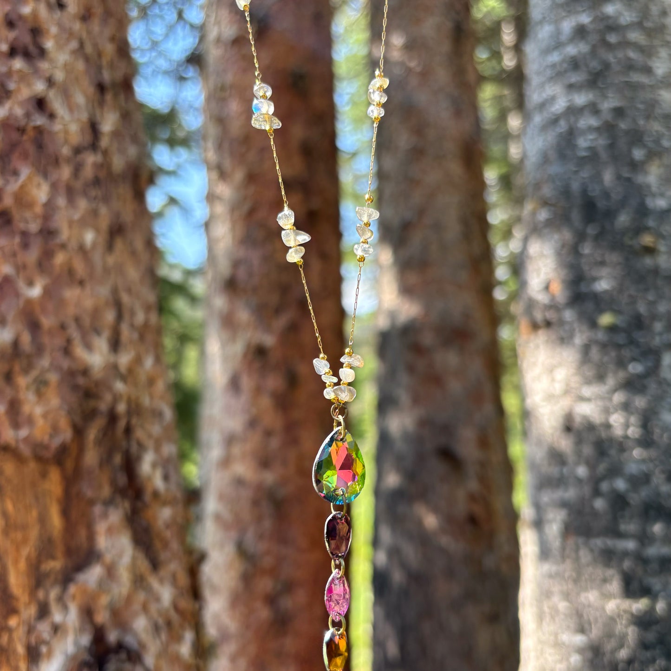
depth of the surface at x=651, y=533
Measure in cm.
About 30.6 cm from the camera.

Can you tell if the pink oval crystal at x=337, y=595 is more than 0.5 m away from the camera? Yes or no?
No.

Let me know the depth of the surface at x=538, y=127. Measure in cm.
It's roughly 35.4 cm from the lens.

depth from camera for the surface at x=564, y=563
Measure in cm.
Its depth is about 32.3 cm.

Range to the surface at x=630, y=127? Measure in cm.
The depth is 33.0 cm.

